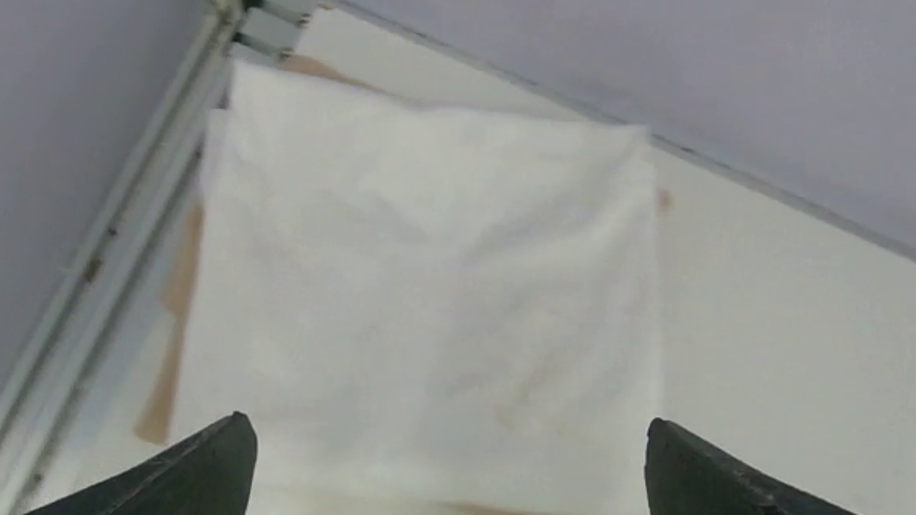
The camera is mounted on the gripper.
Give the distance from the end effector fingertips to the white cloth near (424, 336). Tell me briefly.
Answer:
The gap is 230 millimeters.
